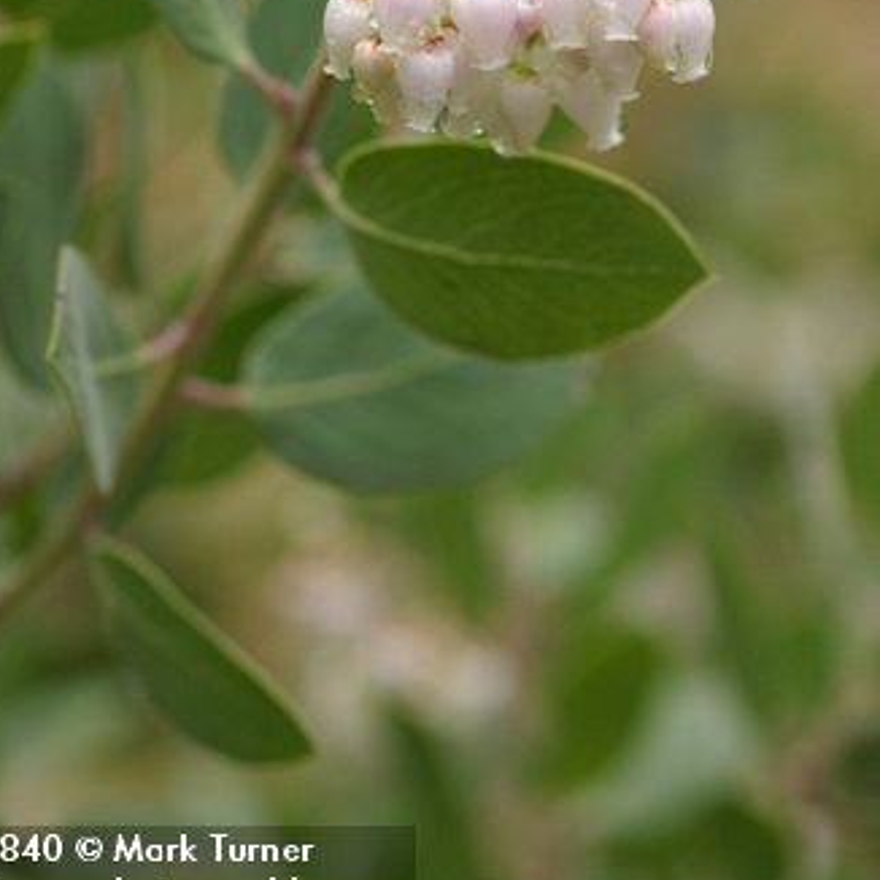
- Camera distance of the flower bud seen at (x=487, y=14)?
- 246 millimeters
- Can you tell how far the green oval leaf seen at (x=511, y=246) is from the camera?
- 272 millimeters
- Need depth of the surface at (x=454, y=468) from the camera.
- 311 millimeters
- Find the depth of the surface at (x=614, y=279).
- 268 millimeters
